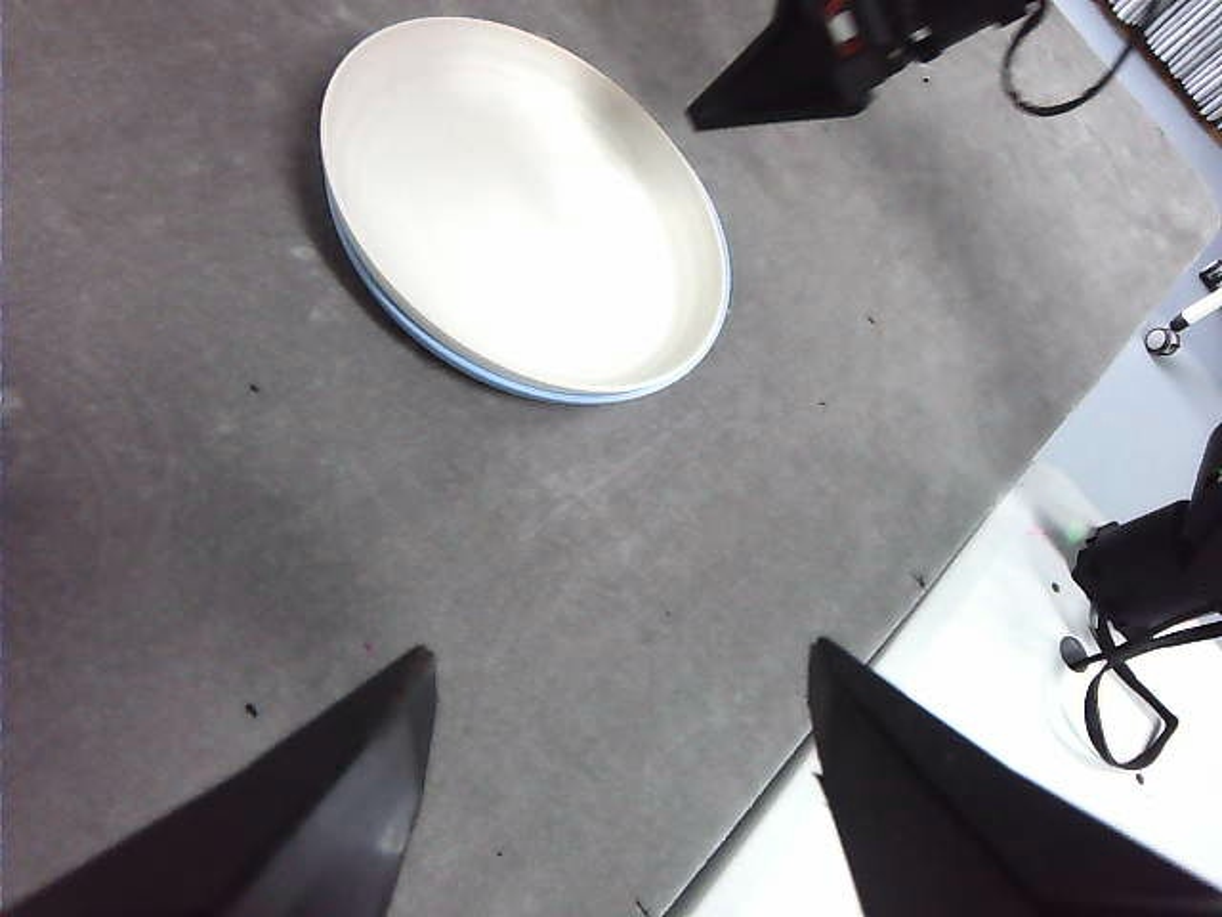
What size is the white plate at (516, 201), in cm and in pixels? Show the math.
Actual span: about 20.6 cm
Edge pixels: (358, 45), (684, 371)
Span in the image = sqrt((684 - 358)^2 + (371 - 45)^2) = 461 px
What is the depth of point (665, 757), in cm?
35.3
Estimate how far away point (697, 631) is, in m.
0.384
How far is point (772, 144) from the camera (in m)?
0.551
